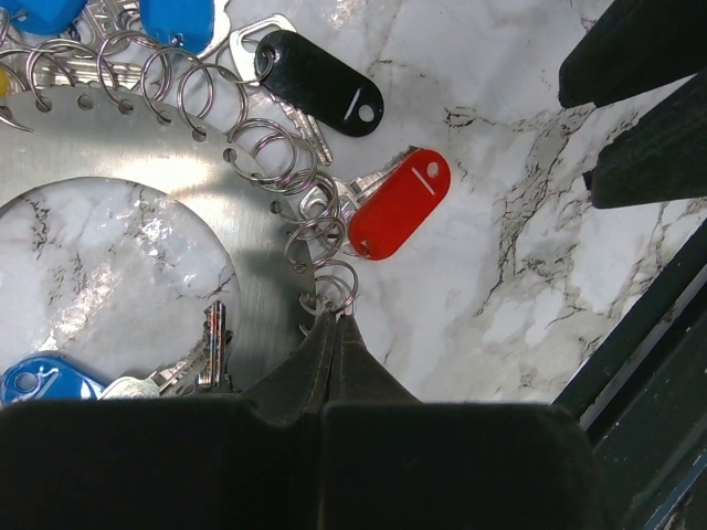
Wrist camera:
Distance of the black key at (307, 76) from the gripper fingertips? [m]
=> Approximately 0.086 m
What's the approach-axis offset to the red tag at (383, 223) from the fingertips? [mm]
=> Approximately 36 mm
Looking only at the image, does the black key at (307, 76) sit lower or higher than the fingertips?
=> Higher
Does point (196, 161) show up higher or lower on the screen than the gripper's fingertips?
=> Higher
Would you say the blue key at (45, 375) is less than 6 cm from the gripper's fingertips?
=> No
